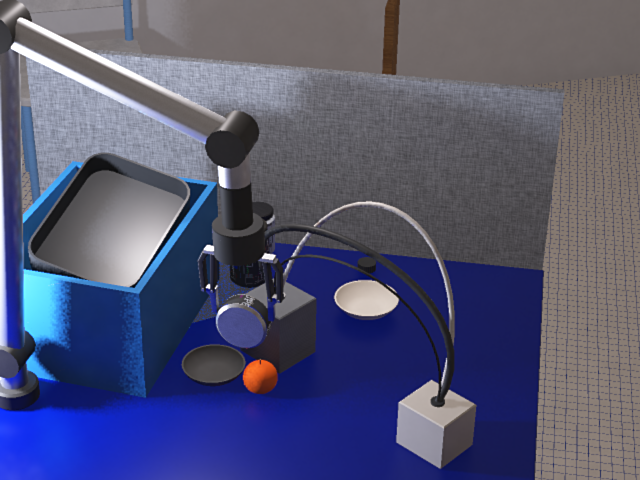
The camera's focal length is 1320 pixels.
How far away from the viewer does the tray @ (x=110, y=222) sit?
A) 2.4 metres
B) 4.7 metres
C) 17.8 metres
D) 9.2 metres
A
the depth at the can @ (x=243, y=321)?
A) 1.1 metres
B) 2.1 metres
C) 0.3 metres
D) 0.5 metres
B
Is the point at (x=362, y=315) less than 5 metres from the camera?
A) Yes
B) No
A
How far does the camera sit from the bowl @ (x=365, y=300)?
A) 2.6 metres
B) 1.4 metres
A
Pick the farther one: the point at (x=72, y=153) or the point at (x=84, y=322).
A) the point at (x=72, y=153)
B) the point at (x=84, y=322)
A
